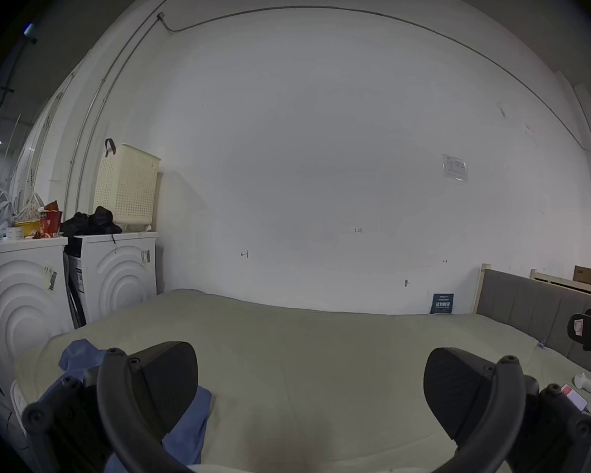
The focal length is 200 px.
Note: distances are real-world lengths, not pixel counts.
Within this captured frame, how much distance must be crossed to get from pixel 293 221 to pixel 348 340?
0.68 m

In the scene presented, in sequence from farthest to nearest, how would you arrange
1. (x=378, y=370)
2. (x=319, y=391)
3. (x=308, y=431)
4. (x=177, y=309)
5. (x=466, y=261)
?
(x=466, y=261) → (x=177, y=309) → (x=378, y=370) → (x=319, y=391) → (x=308, y=431)

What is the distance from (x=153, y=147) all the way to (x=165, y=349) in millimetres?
1737

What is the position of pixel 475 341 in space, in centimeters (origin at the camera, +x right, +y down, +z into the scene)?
(80.6, 46.0, 57.8)

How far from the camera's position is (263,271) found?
115.1 centimetres

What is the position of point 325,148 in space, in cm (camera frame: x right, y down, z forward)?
(16.9, -51.5, 111.0)

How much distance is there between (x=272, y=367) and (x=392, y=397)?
35.7cm

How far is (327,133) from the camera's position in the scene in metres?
1.11

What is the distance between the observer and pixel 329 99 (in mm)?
1104

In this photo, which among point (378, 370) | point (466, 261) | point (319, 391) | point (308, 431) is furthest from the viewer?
point (466, 261)

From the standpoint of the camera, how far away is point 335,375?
0.49 meters

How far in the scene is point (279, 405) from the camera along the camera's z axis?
0.36 metres

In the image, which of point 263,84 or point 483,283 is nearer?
point 483,283

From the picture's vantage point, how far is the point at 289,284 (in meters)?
1.14

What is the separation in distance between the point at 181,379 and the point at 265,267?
1100 millimetres

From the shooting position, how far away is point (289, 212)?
113.5 centimetres

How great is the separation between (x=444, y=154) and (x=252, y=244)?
1.37m

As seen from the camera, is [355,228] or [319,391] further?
[355,228]

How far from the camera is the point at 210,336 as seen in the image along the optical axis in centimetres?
65.8

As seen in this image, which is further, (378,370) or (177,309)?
(177,309)

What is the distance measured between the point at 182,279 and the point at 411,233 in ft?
4.85

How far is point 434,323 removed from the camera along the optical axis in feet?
2.76

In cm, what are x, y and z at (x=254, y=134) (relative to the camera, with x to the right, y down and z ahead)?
(-25.9, -63.2, 115.0)
